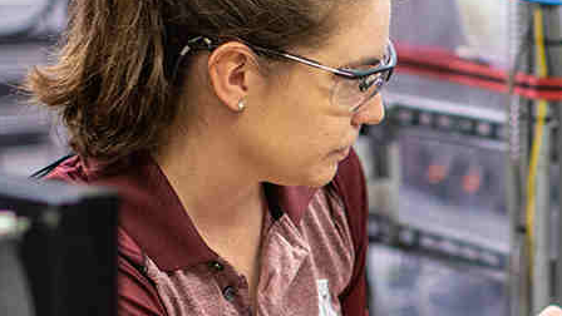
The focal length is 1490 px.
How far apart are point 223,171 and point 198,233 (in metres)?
0.08

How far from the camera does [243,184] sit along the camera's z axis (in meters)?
1.71

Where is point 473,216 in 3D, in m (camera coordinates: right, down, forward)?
(0.38, 0.12, 2.96)

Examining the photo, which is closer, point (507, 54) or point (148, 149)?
point (148, 149)

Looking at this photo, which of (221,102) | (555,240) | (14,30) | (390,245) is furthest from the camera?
(14,30)

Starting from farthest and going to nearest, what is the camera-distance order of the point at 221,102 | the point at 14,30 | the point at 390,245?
the point at 14,30 > the point at 390,245 > the point at 221,102

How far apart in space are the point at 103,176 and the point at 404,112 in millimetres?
1462

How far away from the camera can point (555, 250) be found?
2.43 metres

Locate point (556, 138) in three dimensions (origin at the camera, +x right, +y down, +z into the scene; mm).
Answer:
(446, -32, 2399)

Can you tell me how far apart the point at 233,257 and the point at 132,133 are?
0.20 metres

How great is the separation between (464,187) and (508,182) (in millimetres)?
514

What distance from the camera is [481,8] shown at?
2694 millimetres

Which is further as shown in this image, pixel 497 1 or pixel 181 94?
pixel 497 1

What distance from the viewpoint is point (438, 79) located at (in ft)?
9.80

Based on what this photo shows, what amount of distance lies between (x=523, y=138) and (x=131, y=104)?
0.99 meters

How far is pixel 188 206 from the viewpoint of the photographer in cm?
169

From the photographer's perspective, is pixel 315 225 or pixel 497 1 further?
pixel 497 1

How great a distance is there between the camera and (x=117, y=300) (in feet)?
3.20

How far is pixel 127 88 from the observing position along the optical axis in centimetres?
161

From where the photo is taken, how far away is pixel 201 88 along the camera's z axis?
1.65 metres

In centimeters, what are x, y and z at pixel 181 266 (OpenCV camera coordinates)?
(-11, 12, 163)

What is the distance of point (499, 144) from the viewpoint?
2.72m

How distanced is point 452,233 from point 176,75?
55.3 inches
